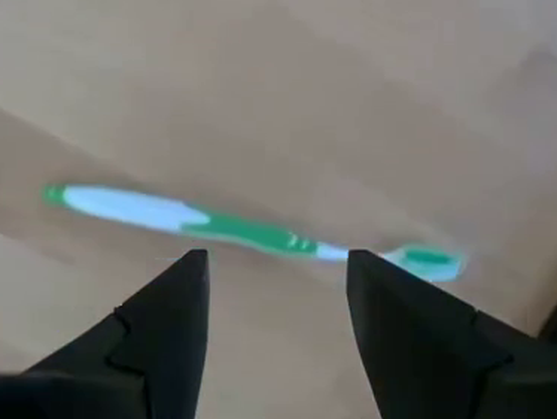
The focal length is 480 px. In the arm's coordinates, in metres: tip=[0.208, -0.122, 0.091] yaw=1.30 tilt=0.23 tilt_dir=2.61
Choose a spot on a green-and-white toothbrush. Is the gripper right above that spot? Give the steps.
Green-and-white toothbrush: at (243, 228)
Going straight down, the gripper lands at: (248, 197)
Offset right in the image ≈ -0.002 m
Offset up in the image ≈ -0.014 m
Image right, in the arm's axes = (cos(yaw), sin(yaw)) = (cos(1.30), sin(1.30)) = (0.267, 0.964)
Image up, in the arm's axes = (-sin(yaw), cos(yaw)) = (-0.964, 0.267)
Move = offset right · image right + offset up · image up = -0.002 · (0.267, 0.964) + (-0.014) · (-0.964, 0.267) = (0.013, -0.006) m
Goal = tip + move = (0.208, -0.122) + (0.013, -0.006) = (0.221, -0.128) m
Length of the move = √(0.013² + (-0.006)²) = 0.014 m
Lined up (within 0.02 m)? 0.014 < 0.02, so yes
